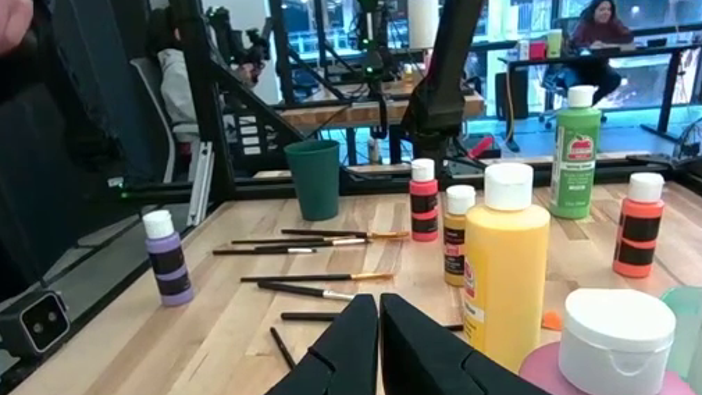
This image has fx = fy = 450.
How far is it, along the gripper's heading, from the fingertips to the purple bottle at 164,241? 33.2 cm more.
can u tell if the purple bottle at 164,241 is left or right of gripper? Should be left.
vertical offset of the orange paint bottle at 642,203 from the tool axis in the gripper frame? Shift 5.8 cm down.
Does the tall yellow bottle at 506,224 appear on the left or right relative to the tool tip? I'd say right.
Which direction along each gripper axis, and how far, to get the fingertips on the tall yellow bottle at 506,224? It's 8.3 cm right, 2.6 cm down and 15.1 cm forward.
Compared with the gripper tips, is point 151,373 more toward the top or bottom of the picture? Point 151,373 is closer to the bottom edge than the gripper tips.
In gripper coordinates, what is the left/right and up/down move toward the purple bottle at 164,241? The sideways and vertical offset from the gripper's axis to the purple bottle at 164,241 is 19.2 cm left and 10.4 cm down.
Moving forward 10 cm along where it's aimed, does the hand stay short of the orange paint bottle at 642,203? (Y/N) Y.
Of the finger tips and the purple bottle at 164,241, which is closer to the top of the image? The purple bottle at 164,241 is nearer the top of the image than the finger tips.
